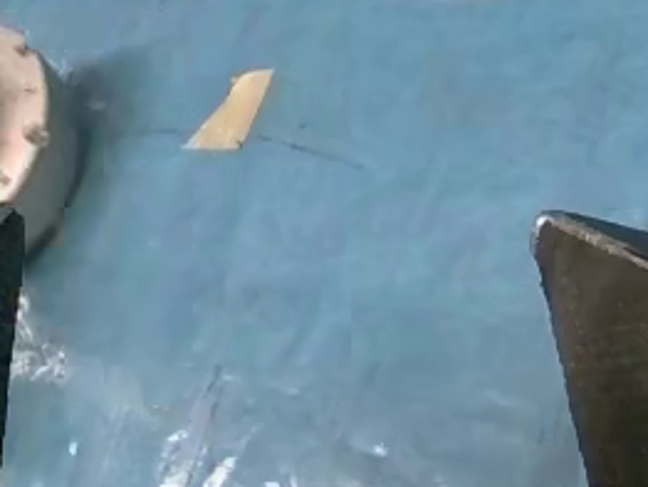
At what distance from the camera does the spot at (602, 421) appear? Roughly is fine.
roughly 10 cm

What's the straight distance from the spot at (463, 186) over to the spot at (602, 421)? Roughly is fine.
roughly 11 cm

Find the real distance, not the image one, between the spot at (186, 283) and the spot at (639, 13). Roughly is fine.
roughly 12 cm

Does the spot at (186, 283) appear closer to the camera than the spot at (463, 186) in this picture? Return a boolean.
false

The spot at (617, 245) closer than the spot at (639, 13)? Return a boolean.
true

Is the spot at (312, 419) nearer the camera than the spot at (139, 265), or is it the reverse?
the spot at (312, 419)

what's the real distance the spot at (312, 419) to the spot at (617, 245)
Roughly is fine.
roughly 12 cm

